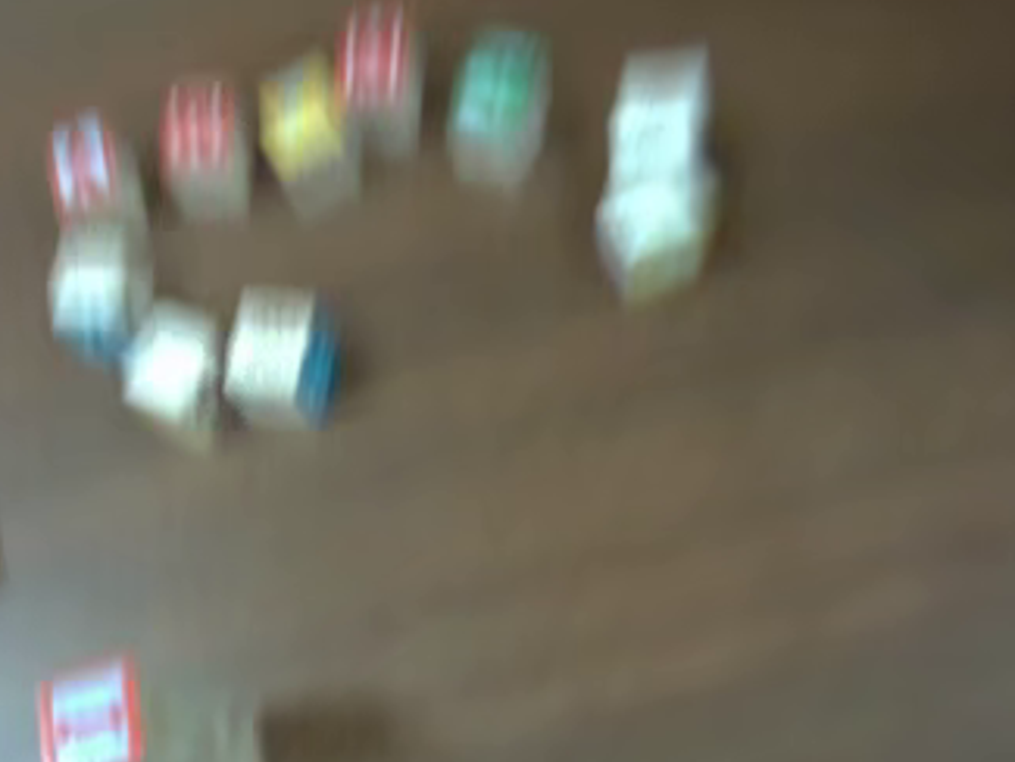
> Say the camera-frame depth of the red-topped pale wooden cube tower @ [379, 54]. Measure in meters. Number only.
0.423
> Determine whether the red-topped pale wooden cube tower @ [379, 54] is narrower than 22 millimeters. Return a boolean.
false
